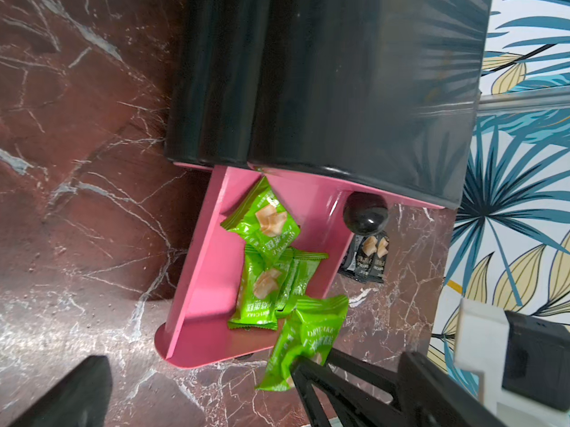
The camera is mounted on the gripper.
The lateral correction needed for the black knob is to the right.
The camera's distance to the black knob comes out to 20.4 centimeters.
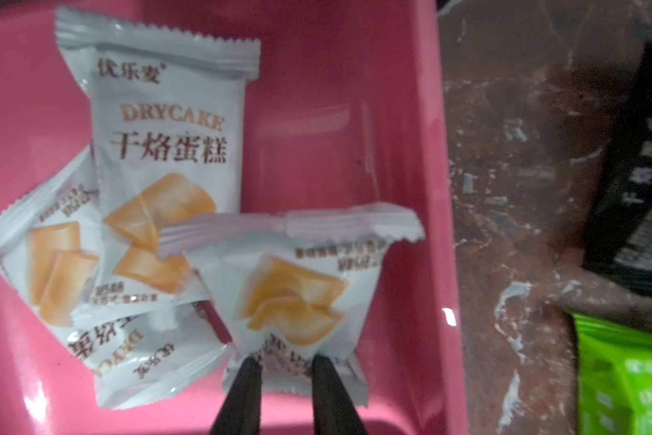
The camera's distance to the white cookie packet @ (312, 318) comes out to 7.9 centimeters.
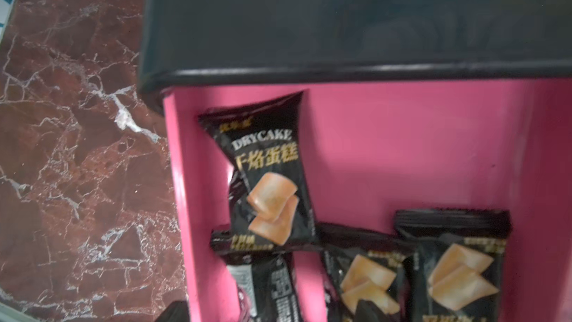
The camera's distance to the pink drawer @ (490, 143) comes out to 11.7 centimeters.
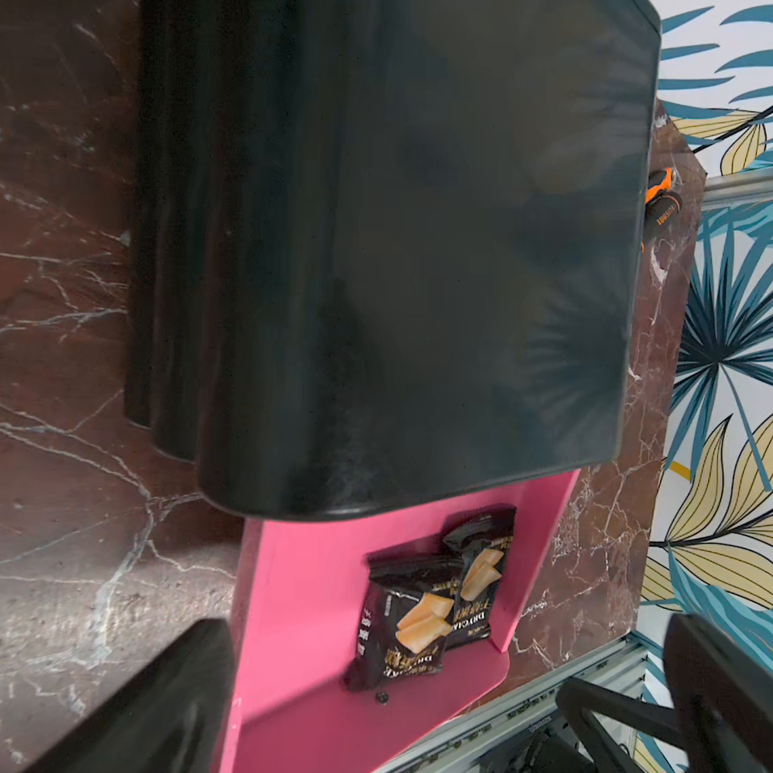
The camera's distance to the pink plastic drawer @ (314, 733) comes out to 21.5 centimeters.
